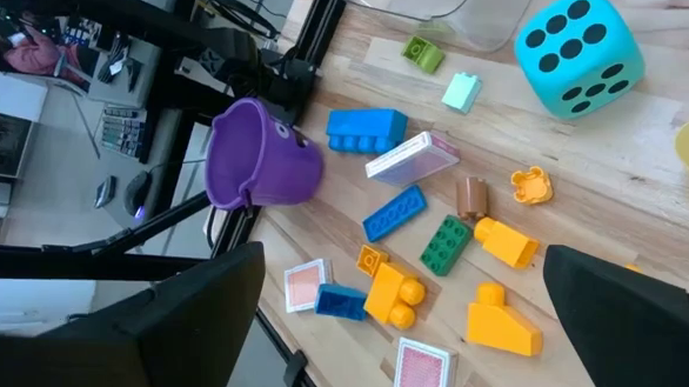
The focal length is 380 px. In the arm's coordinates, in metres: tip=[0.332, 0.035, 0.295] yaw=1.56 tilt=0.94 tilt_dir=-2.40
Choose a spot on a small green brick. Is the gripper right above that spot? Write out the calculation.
Small green brick: at (449, 240)
Going straight down, the gripper lands at: (625, 287)
Gap right in the image ~ -0.156 m
Gap up in the image ~ 0.053 m
Image right, in the arm's axes = (cos(yaw), sin(yaw)) = (cos(1.56), sin(1.56)) = (0.011, 1.000)
Image up, in the arm's axes = (-sin(yaw), cos(yaw)) = (-1.000, 0.011)
Move = gap right * image right + gap up * image up = -0.156 * (0.011, 1.000) + 0.053 * (-1.000, 0.011) = (-0.055, -0.155) m
New position = tip + move = (0.332, 0.035) + (-0.055, -0.155) = (0.277, -0.120) m
Distance to move = sqrt((-0.055)**2 + (-0.155)**2) = 0.164 m
Lined up (within 0.02 m)? 0.164 >= 0.02, so no
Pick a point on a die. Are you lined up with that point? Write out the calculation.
Die: at (577, 52)
Going straight down, the gripper lands at: (625, 287)
Gap right in the image ~ 0.008 m, ignoring height (the point only appears left of the landing spot because of the viewpoint)
Gap up in the image ~ 0.185 m
Image right, in the arm's axes = (cos(yaw), sin(yaw)) = (cos(1.56), sin(1.56)) = (0.011, 1.000)
Image up, in the arm's axes = (-sin(yaw), cos(yaw)) = (-1.000, 0.011)
Move = gap right * image right + gap up * image up = 0.008 * (0.011, 1.000) + 0.185 * (-1.000, 0.011) = (-0.185, 0.010) m
New position = tip + move = (0.332, 0.035) + (-0.185, 0.010) = (0.147, 0.045) m
Distance to move = sqrt((-0.185)**2 + 0.010**2) = 0.185 m
Lined up (within 0.02 m)? 0.185 >= 0.02, so no
